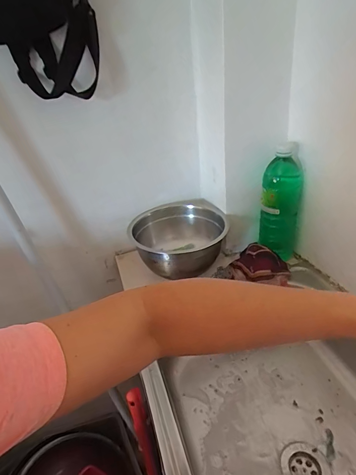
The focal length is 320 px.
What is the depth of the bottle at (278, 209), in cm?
68.5
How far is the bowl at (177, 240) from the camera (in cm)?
71.6
